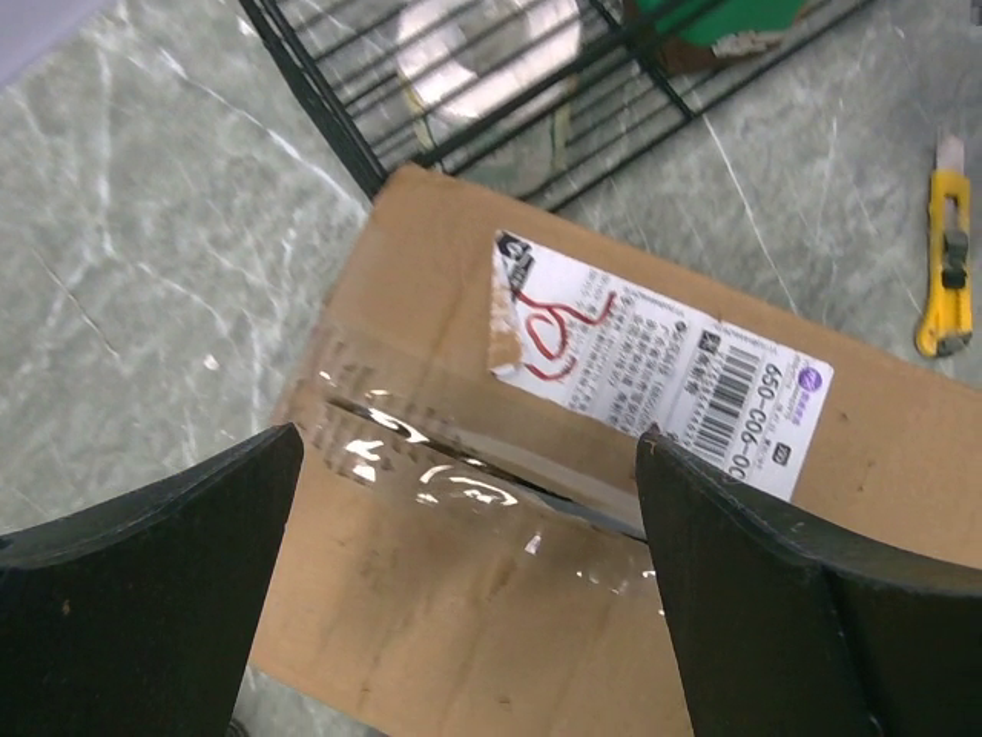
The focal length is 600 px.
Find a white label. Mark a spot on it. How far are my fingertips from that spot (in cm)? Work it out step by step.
Where the fingertips would meet: pixel (465, 443), depth ≈ 14.9 cm
White label: pixel (616, 352), depth ≈ 20.9 cm
Forward = object depth - fingertip depth = 20.9 - 14.9 = 6.0 cm
Right of the fingertips ≈ 5.0 cm
Down from the fingertips ≈ -2.5 cm
Straight-line distance = √(forward² + right² + down²) = √(6.0² + 5.0² + (-2.5)²) = 8.2 cm
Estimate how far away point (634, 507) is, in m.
0.199
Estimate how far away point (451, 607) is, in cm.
19.7
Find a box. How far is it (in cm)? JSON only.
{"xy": [441, 605], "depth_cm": 19.7}
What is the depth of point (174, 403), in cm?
40.4
